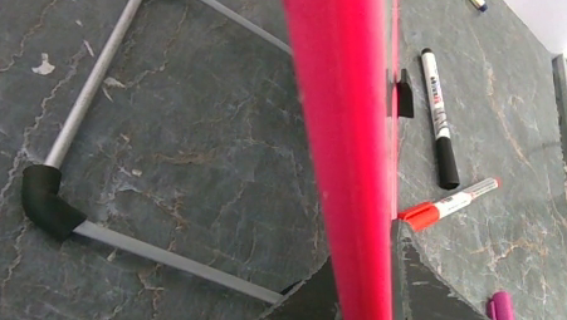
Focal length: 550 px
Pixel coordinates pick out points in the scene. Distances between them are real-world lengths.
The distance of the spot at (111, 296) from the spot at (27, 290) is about 2.4 centimetres.
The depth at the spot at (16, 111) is 20.8 centimetres.
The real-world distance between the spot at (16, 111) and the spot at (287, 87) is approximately 13.9 centimetres.
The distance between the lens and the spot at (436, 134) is 37.4 centimetres.
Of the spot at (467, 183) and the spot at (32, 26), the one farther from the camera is the spot at (467, 183).
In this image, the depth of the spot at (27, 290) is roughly 17.8 centimetres.
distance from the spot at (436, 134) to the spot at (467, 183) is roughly 4.2 centimetres
